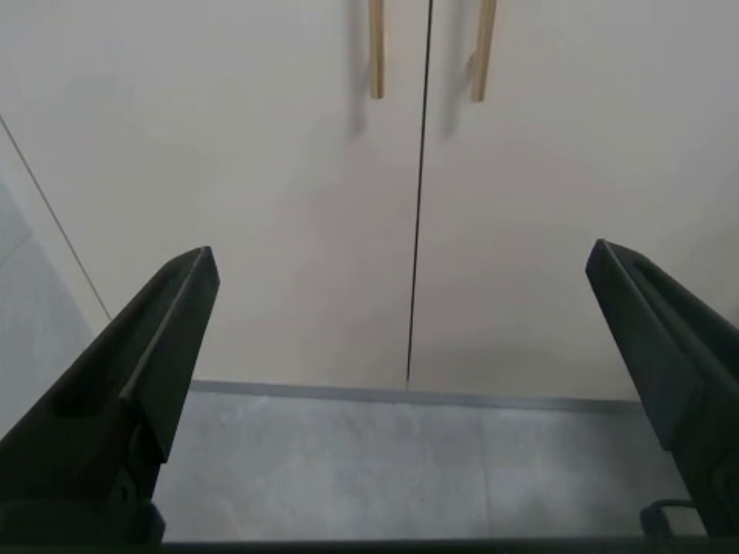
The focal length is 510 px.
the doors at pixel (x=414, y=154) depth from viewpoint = 45.5 centimetres
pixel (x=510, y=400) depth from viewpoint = 79.7 centimetres
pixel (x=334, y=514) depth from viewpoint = 67.6 centimetres
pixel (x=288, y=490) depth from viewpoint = 70.0 centimetres
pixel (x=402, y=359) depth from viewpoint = 65.8 centimetres
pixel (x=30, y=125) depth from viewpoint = 44.9 centimetres
